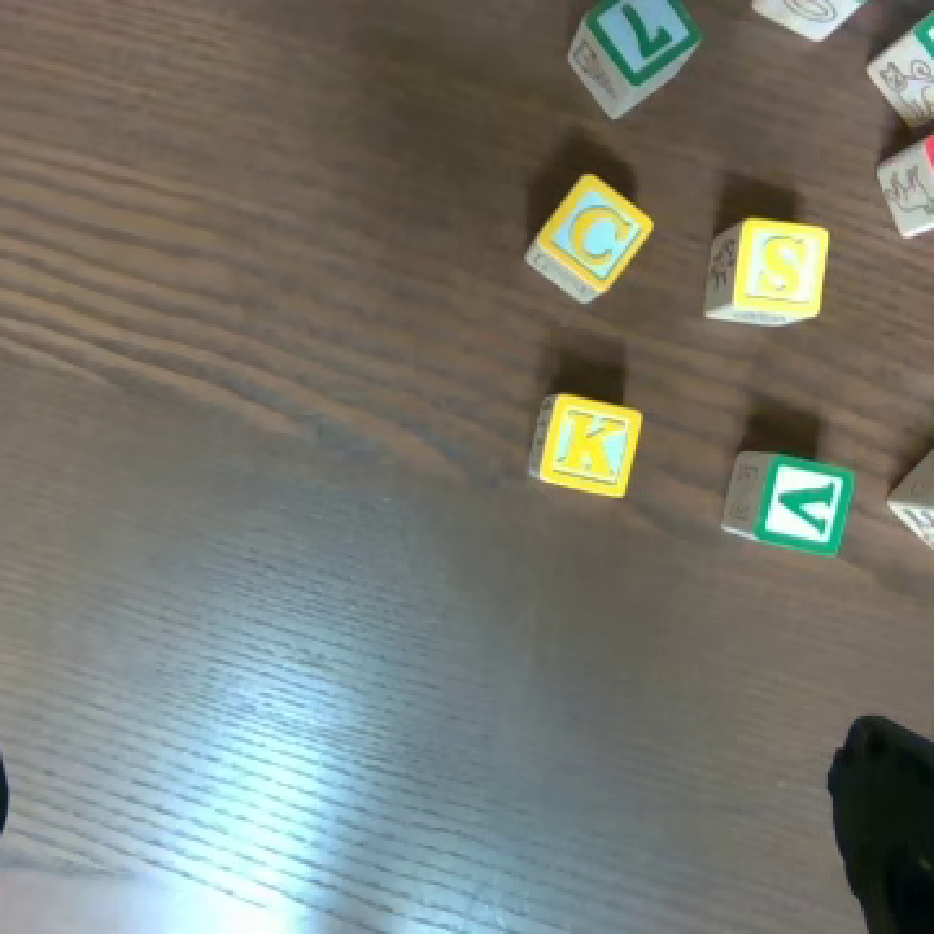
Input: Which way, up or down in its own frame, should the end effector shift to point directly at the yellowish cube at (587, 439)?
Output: Down.
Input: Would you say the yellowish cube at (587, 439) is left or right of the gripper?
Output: Right.
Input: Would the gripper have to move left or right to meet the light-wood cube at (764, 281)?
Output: Right.
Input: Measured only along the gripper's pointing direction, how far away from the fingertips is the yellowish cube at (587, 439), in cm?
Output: Approximately 19.0 centimetres.
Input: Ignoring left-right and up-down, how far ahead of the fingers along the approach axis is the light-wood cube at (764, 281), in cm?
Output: Approximately 21.1 centimetres.
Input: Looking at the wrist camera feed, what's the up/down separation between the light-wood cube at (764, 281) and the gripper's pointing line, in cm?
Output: Up: 0.4 centimetres.
